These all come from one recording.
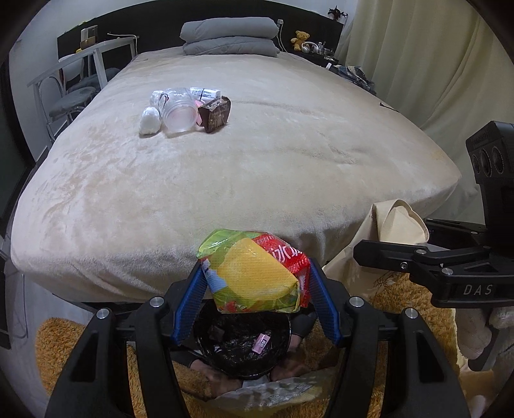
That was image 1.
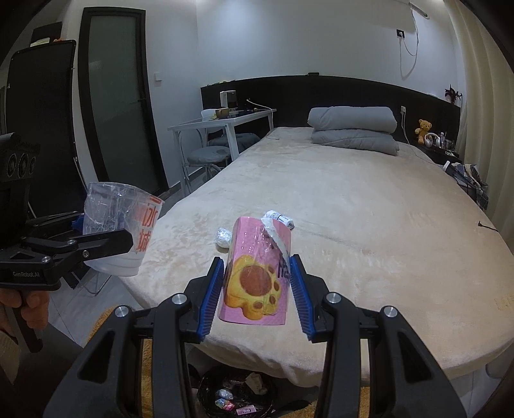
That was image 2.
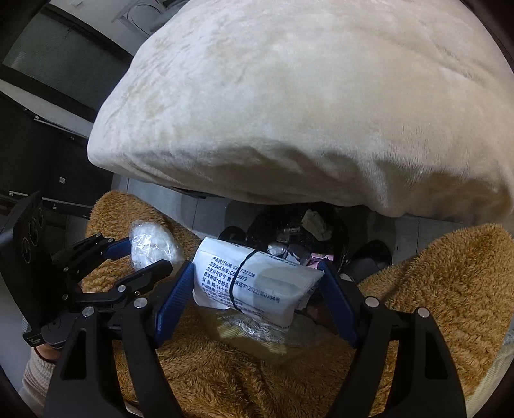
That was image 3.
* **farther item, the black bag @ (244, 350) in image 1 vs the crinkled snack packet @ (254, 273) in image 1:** the black bag
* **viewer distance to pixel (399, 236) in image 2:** 17.9 inches
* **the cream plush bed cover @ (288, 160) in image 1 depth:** 12.4 inches
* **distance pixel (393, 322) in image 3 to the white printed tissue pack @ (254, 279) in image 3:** 2.9 inches
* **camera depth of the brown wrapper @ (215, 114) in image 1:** 11.9 inches
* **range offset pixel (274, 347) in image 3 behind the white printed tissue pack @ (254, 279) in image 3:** 6.7 inches
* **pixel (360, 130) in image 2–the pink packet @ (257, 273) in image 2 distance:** 57.4 inches
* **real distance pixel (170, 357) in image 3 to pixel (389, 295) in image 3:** 11.0 inches
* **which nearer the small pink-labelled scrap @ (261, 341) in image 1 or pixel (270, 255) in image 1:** pixel (270, 255) in image 1
